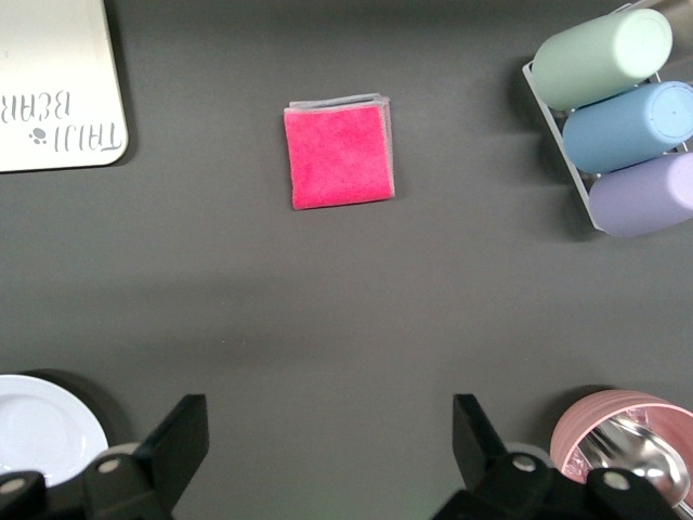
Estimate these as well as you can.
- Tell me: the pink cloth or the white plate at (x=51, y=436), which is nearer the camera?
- the pink cloth
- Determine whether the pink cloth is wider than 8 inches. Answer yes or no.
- no
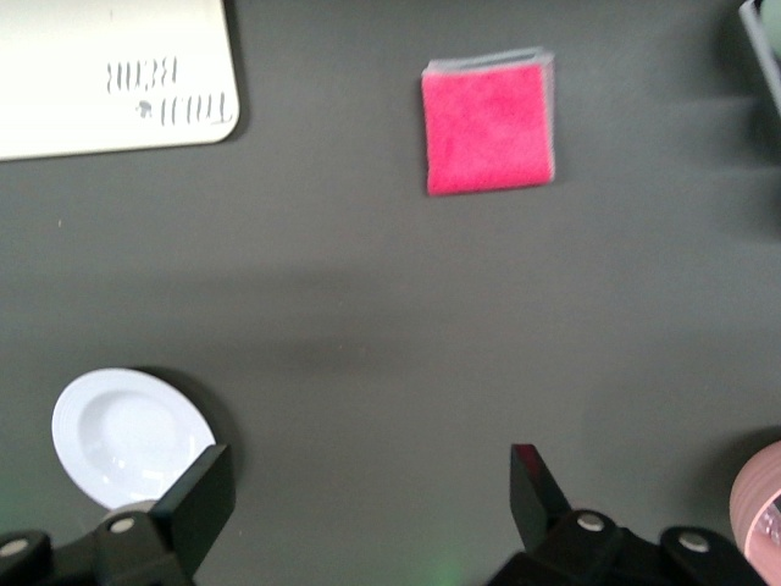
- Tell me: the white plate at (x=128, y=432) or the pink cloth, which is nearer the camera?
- the pink cloth
